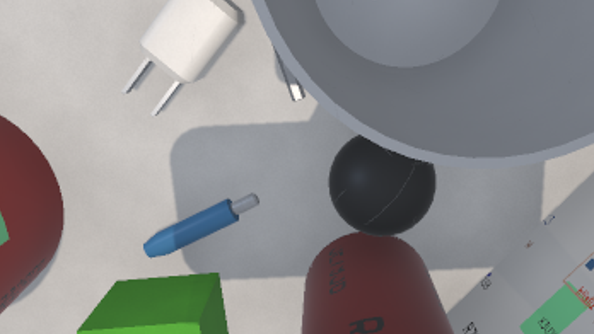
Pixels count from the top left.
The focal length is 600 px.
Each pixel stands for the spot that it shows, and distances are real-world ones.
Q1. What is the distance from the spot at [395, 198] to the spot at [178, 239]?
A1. 9.1 cm

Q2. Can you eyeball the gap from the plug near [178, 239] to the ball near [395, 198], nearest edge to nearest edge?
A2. 3.1 cm

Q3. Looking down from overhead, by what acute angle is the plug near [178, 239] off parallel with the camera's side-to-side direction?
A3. 27°

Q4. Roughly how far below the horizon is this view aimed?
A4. 76°

